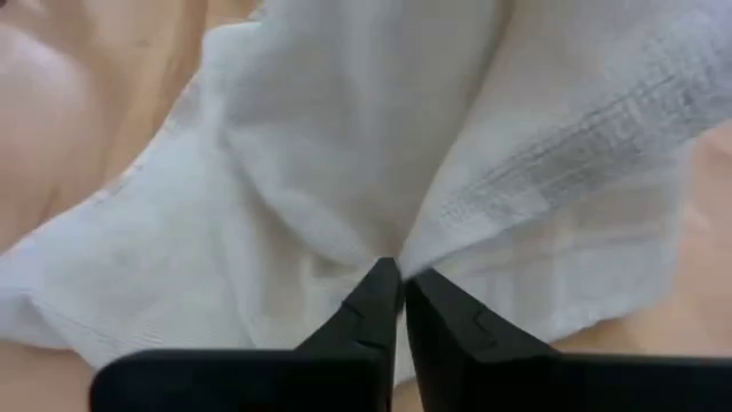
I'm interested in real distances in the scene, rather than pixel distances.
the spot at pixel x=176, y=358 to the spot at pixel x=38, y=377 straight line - 18 cm.
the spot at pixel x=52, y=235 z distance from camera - 19 cm.
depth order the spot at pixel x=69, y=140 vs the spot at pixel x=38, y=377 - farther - The spot at pixel x=69, y=140.
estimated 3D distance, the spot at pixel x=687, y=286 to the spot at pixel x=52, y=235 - 35 cm.
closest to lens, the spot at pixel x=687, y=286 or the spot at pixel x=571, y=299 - The spot at pixel x=571, y=299.
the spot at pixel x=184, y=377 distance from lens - 4 cm.
